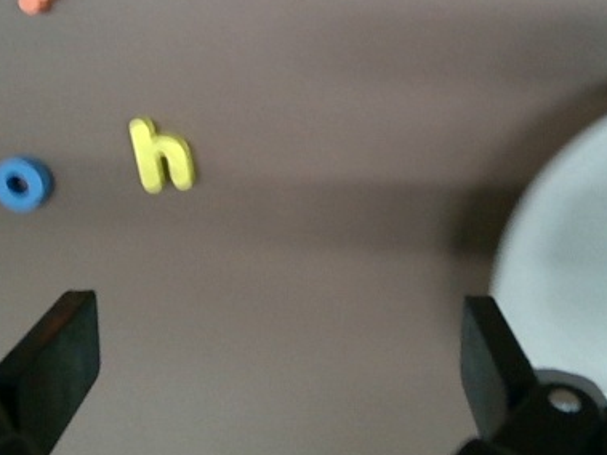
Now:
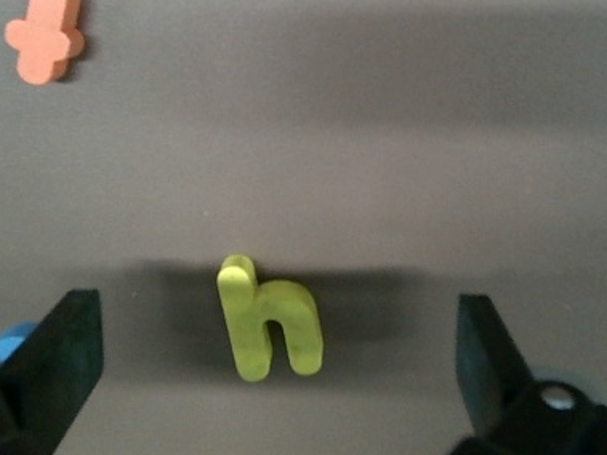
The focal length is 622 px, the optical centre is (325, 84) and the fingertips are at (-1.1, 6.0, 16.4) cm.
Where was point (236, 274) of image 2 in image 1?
[141, 128]
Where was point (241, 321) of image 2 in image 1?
[144, 155]
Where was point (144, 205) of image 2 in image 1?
[90, 87]
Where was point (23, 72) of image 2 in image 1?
[21, 5]
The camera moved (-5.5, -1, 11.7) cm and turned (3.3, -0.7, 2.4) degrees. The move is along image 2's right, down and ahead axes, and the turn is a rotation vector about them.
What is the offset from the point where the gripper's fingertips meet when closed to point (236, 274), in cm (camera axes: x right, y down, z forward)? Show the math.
In image 1: (141, 128)
Lens distortion: small
With the camera's turn undone = (141, 128) rotated by (-3.3, 0.7, -2.4) degrees = (151, 172)
Parallax in y = 172 - 274 = -102 px
Pixels from centre = 172 - 84 = 88 px
Depth = (focal length * move down - pixels from centre * move ahead) / parallax = (622 * (-1) - 88 * 11.7) / (-102) = (-622 - 1029.6) / (-102) = -1651.6 / (-102) = 16.2 cm
Right of the camera = (x - centre x) * depth / focal length = (236 - 325) * 16.2 / 622 = -2.3 cm
Down from the camera = (y - centre y) * depth / focal length = (274 - 84) * 16.2 / 622 = 4.9 cm
Offset = (right, down, depth) - fingertips = (-2.3, 4.9, 16.2) - (-1.1, 6.0, 16.4) = (-1.2, -1.1, -0.2) cm
Would the fingertips close on that exact spot? maybe
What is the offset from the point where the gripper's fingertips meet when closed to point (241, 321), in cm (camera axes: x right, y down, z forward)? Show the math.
In image 1: (144, 155)
Lens distortion: small
With the camera's turn undone = (144, 155) rotated by (-3.3, 0.7, -2.4) degrees = (155, 199)
Parallax in y = 199 - 321 = -122 px
Pixels from centre = 199 - 84 = 115 px
Depth = (focal length * move down - pixels from centre * move ahead) / parallax = (622 * (-1) - 115 * 11.7) / (-122) = (-622 - 1345.5) / (-122) = -1967.5 / (-122) = 16.1 cm
Right of the camera = (x - centre x) * depth / focal length = (241 - 325) * 16.1 / 622 = -2.2 cm
Down from the camera = (y - centre y) * depth / focal length = (321 - 84) * 16.1 / 622 = 6.1 cm
Offset = (right, down, depth) - fingertips = (-2.2, 6.1, 16.1) - (-1.1, 6.0, 16.4) = (-1.1, 0.1, -0.3) cm
Would the fingertips close on that exact spot? yes
